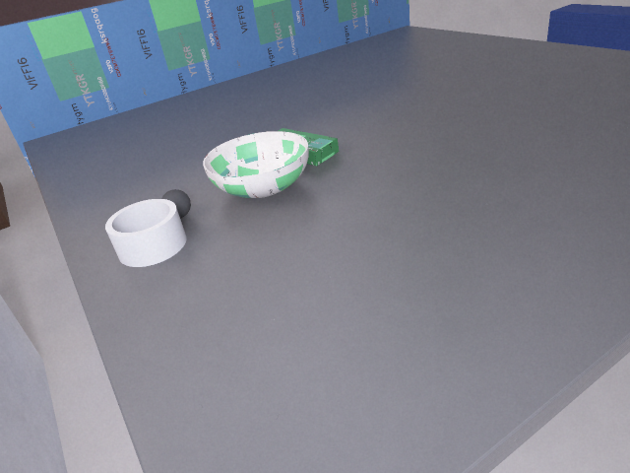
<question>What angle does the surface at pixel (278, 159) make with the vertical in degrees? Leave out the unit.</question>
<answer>47</answer>
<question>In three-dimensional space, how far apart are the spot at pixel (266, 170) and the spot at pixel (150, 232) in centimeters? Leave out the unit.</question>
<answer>25.3</answer>
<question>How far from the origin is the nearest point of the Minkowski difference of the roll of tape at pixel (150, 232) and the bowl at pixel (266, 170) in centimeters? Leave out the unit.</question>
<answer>7.0</answer>
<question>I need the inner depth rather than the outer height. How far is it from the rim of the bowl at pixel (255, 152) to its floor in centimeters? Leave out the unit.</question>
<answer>5.6</answer>
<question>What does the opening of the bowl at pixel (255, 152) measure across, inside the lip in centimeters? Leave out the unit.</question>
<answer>15.6</answer>
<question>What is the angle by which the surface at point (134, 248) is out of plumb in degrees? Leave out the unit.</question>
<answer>0</answer>
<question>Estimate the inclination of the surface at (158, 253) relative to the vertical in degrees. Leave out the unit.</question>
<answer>0</answer>
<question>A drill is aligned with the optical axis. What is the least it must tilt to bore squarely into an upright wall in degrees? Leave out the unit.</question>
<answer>33</answer>
